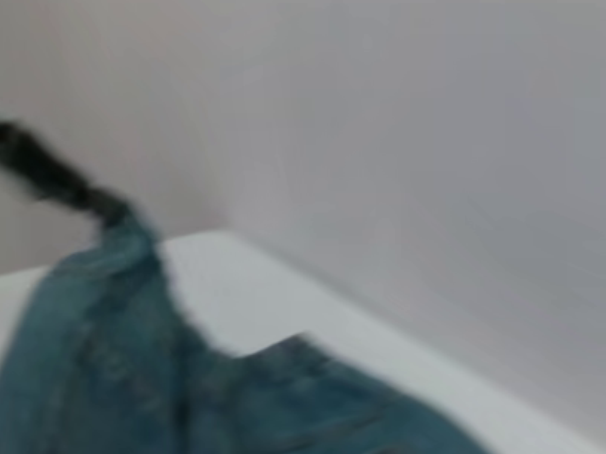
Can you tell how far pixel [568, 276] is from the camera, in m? 0.511 m
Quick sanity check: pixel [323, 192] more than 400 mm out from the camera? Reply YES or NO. YES
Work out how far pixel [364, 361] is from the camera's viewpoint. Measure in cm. 64.0 cm
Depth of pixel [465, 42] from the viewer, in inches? 21.4 in
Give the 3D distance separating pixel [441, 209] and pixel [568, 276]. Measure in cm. 10.9 cm
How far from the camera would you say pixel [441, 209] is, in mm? 593 mm
